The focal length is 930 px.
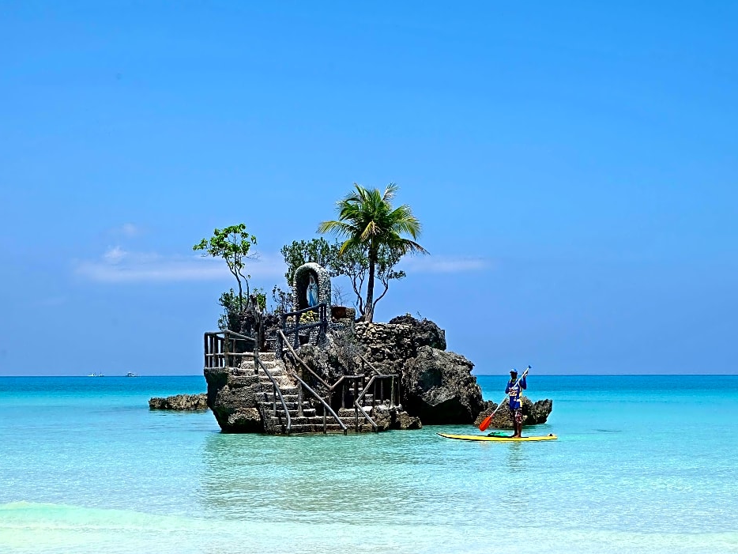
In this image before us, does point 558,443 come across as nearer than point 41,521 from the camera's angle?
No

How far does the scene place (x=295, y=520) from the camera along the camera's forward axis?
1241 cm

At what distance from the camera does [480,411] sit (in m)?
29.9

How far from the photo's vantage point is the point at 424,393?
2877 cm

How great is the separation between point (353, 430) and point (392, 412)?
199 centimetres

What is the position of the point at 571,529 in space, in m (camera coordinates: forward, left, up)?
(11.99, -2.61, -3.25)

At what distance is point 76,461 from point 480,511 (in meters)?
10.7

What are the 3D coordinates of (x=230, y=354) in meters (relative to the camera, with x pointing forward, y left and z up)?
(25.47, 3.79, -2.12)

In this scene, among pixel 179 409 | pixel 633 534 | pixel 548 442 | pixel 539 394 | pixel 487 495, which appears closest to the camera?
pixel 633 534

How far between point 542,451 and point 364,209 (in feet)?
46.8

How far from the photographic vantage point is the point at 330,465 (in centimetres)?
1803

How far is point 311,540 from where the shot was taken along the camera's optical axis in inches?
441

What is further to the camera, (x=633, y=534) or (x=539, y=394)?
(x=539, y=394)

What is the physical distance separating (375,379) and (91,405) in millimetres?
31311

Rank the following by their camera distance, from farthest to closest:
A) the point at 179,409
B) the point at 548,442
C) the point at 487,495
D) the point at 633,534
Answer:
1. the point at 179,409
2. the point at 548,442
3. the point at 487,495
4. the point at 633,534

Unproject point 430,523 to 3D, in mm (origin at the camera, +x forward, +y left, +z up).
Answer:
(12226, -804, -3237)

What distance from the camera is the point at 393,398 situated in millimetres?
28625

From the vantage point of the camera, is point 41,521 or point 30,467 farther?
point 30,467

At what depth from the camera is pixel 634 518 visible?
1276 cm

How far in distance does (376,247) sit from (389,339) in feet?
16.4

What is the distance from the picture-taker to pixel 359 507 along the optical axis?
1336cm

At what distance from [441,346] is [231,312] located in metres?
6.88

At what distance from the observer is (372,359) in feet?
94.3
